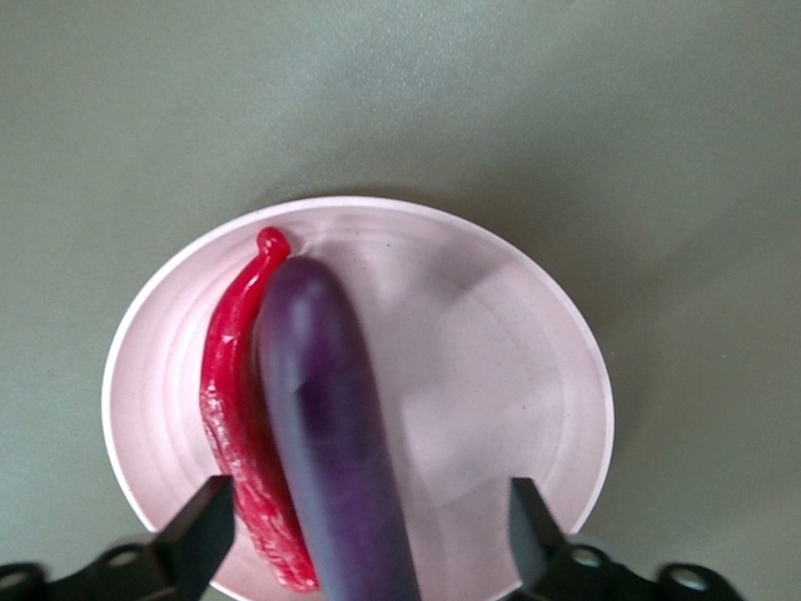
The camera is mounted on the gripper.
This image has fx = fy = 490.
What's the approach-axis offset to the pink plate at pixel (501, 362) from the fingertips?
The pink plate at pixel (501, 362) is 3.4 centimetres ahead.

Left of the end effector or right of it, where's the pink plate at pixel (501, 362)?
Right, judging by the image.

